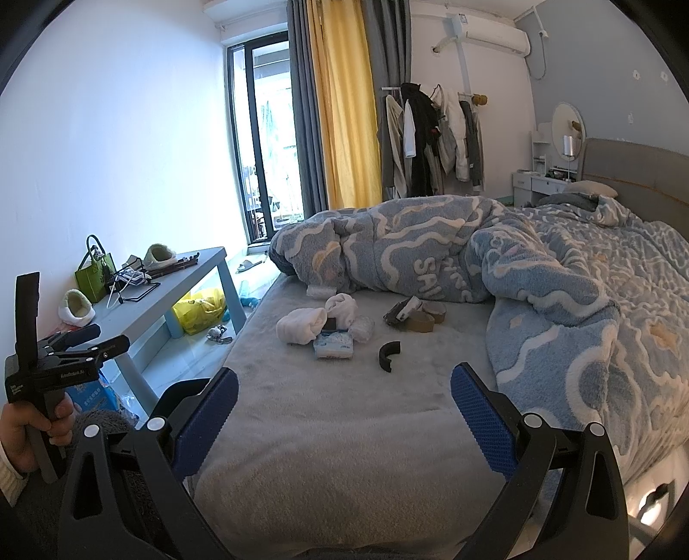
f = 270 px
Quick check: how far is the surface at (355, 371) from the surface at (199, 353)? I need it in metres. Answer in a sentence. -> That's roughly 1.08 metres.
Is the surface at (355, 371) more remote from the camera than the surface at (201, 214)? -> No.
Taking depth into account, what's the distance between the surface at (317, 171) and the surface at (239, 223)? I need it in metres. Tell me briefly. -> Around 0.95 metres, point to point.
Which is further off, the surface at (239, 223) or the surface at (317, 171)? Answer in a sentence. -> That's the surface at (239, 223).
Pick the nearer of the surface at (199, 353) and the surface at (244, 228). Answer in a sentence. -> The surface at (199, 353) is closer to the camera.
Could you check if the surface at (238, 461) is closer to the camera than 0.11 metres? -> No.
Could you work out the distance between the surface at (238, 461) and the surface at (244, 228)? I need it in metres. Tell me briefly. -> roughly 2.58 metres
